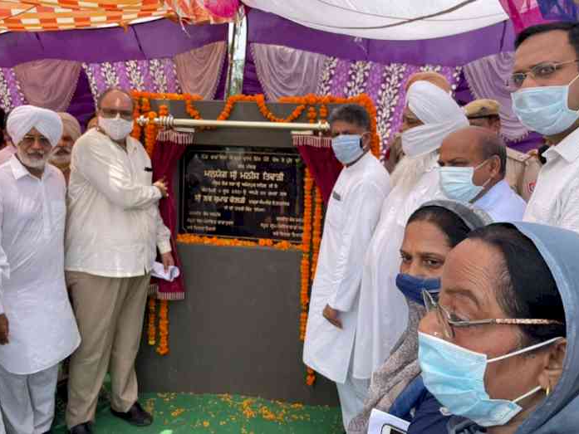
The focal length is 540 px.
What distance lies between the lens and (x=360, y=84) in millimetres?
6891

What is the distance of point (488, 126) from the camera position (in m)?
3.70

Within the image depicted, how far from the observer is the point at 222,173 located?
375 centimetres

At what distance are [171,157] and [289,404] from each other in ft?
6.21

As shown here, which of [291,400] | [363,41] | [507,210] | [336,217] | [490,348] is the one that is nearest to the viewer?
[490,348]

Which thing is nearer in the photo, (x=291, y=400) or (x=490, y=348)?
(x=490, y=348)

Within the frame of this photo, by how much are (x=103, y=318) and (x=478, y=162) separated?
236 cm

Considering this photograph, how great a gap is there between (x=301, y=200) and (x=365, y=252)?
803 millimetres

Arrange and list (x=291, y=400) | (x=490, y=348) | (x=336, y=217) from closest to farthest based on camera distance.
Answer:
(x=490, y=348) < (x=336, y=217) < (x=291, y=400)

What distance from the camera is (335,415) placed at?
12.1ft

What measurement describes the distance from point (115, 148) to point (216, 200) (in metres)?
0.79

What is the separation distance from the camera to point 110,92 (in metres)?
3.40

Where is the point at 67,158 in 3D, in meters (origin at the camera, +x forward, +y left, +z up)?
(4.01, 1.64, 0.43)

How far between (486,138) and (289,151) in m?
1.53

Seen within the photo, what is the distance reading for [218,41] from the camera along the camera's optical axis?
726cm

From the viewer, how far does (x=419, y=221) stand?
176 centimetres

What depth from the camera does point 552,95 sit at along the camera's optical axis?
1.77 m

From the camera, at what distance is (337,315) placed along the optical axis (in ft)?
10.3

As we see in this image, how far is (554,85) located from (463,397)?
3.91 ft

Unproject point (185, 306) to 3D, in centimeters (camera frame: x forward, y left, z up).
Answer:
(386, 74, -64)

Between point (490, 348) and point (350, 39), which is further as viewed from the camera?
point (350, 39)

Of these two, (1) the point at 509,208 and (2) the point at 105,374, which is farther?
(2) the point at 105,374

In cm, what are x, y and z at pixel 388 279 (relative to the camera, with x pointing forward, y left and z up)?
(273, -50, -31)
